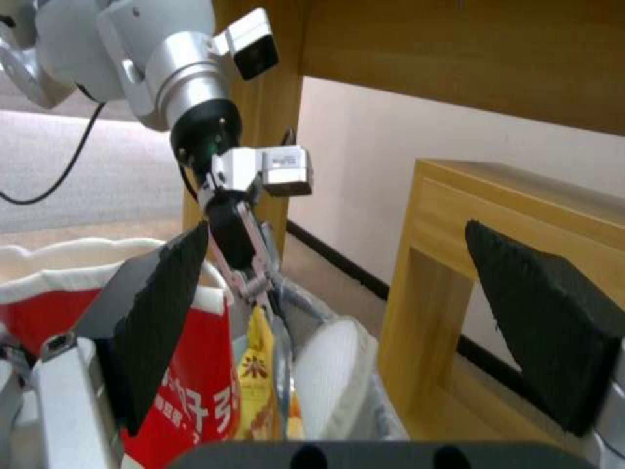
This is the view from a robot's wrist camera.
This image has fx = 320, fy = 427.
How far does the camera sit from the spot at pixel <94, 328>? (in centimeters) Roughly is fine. 7
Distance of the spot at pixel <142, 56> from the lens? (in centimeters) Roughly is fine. 29
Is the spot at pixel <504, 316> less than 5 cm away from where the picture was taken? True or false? false
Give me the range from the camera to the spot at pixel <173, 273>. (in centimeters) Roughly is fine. 10
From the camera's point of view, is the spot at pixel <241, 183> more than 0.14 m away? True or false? true
